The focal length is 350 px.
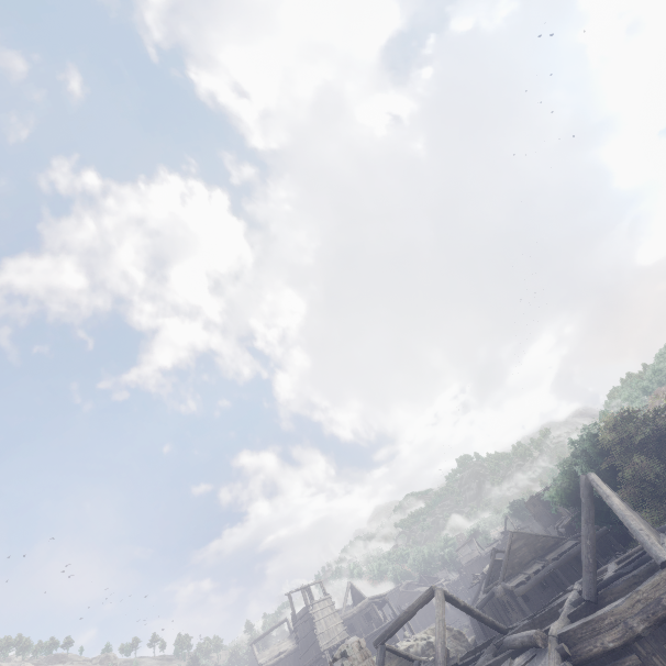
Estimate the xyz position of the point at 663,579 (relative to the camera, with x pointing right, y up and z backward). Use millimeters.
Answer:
(9757, -7266, -10197)

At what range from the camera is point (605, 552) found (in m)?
50.1

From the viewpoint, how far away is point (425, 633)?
117 feet

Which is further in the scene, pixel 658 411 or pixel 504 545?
pixel 504 545

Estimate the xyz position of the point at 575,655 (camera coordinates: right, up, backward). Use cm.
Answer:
(757, -1003, -1084)

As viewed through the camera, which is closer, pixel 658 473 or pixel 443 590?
pixel 443 590

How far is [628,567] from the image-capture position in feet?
44.9

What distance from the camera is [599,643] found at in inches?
416

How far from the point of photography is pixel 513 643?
1313 cm

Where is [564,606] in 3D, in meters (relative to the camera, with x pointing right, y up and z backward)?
(9.72, -11.43, -14.58)

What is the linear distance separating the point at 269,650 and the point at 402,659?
31906mm

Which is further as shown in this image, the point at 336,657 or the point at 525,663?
the point at 336,657

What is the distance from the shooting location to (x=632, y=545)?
1809 inches

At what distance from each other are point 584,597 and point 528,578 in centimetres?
2750

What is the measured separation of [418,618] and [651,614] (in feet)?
257

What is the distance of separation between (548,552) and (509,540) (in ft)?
12.1

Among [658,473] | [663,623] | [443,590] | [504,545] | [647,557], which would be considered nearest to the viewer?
[663,623]

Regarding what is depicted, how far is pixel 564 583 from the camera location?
31.8m

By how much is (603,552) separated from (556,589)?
84.4 ft

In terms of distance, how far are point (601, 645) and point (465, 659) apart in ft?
35.6

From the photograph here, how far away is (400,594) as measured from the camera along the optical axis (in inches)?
2913

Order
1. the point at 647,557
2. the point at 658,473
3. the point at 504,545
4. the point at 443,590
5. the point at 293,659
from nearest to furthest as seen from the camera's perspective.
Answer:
the point at 647,557, the point at 443,590, the point at 658,473, the point at 293,659, the point at 504,545

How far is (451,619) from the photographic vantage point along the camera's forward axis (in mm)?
68809
